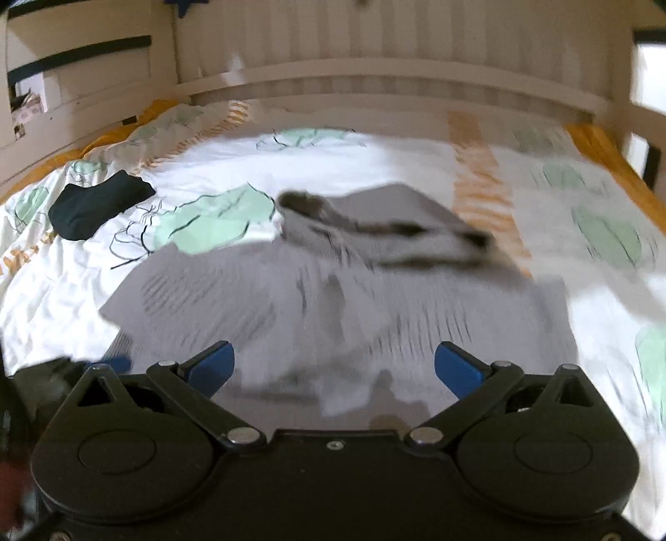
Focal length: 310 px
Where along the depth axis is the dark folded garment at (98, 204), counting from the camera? I'd estimate 19.4 inches.
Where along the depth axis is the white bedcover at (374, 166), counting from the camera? I'd estimate 22.2 inches.
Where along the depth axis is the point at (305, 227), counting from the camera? I'd estimate 13.6 inches.
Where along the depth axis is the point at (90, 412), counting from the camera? I'd estimate 2.0 inches.
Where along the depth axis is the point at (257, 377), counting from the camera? I'd estimate 8.5 inches.
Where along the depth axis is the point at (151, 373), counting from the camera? I'd estimate 3.0 inches.
